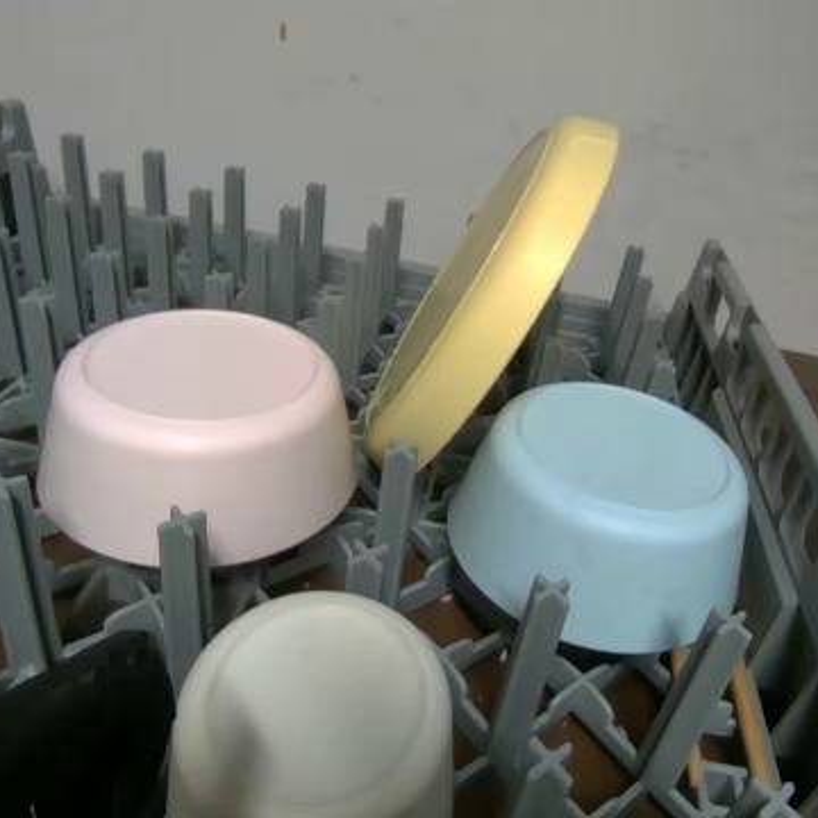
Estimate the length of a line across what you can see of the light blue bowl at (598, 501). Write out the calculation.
Physical size ~ 10.3 cm
Edge pixels: (475, 454), (737, 580)
Size in the image = sqrt((737 - 475)**2 + (580 - 454)**2) = 291 px
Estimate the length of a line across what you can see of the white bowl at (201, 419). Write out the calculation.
Physical size ~ 10.4 cm
Edge pixels: (44, 437), (351, 437)
Size in the image = 351 - 44 = 307 px
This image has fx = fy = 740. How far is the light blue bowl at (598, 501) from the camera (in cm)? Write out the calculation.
Distance from the camera = focal length * physical size / size in the image = 740 * 10.3 / 291 = 26.2 cm
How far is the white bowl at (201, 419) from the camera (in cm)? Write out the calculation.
Distance from the camera = focal length * physical size / size in the image = 740 * 10.4 / 307 = 25.1 cm
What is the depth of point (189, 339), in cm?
28.4
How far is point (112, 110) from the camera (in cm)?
56.7
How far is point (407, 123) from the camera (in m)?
0.555
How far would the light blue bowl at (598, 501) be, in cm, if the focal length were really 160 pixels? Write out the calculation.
Distance from the camera = focal length * physical size / size in the image = 160 * 10.3 / 291 = 5.7 cm
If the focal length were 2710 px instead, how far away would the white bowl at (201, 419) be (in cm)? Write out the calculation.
Distance from the camera = focal length * physical size / size in the image = 2710 * 10.4 / 307 = 91.8 cm
